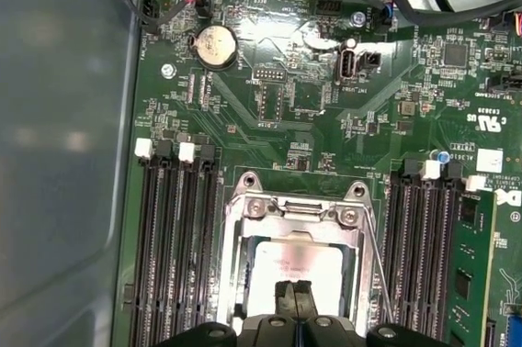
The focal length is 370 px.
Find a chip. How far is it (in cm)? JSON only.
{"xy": [455, 53], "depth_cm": 18.9}
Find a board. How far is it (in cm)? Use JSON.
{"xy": [278, 116], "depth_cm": 18.9}
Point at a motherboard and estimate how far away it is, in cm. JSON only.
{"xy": [308, 129], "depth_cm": 18.8}
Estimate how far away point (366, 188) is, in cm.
18.7
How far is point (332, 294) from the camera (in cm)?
17.9
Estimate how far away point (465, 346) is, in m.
0.164
